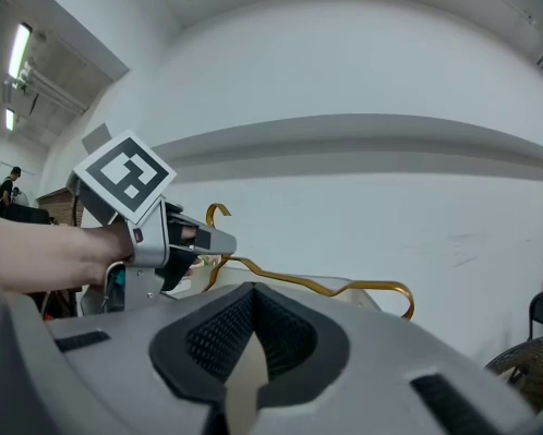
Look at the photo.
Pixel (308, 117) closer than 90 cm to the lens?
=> Yes
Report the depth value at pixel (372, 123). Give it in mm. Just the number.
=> 498
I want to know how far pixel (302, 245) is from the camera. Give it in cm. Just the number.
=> 58.8
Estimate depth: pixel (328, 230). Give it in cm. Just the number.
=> 57.9
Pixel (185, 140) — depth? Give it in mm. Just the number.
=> 604
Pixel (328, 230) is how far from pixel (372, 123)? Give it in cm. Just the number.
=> 42.2
